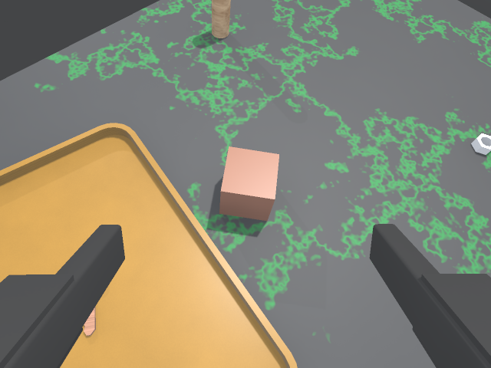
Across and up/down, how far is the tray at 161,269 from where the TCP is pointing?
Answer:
Needs 5.9 cm to the left and 6.6 cm down to point at the tray.
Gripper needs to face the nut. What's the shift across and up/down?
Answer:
Move 21.2 cm to the right and 0.1 cm up.
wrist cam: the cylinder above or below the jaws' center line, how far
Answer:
I'd say 11.2 cm up.
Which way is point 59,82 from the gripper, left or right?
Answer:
The answer is left.
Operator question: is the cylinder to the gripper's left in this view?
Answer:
Yep
